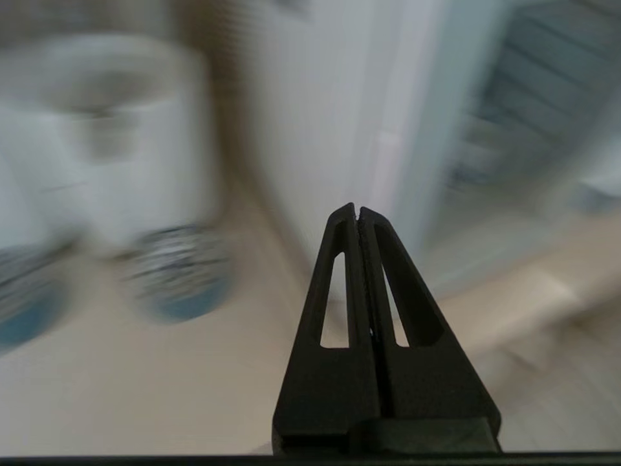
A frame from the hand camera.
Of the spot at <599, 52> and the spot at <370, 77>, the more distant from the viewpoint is the spot at <599, 52>.
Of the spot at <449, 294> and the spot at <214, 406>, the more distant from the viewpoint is the spot at <449, 294>.
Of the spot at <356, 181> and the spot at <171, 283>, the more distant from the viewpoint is the spot at <171, 283>.
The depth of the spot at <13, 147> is 19.5 inches.
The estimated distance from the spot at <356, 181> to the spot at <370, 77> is 4.7 inches.
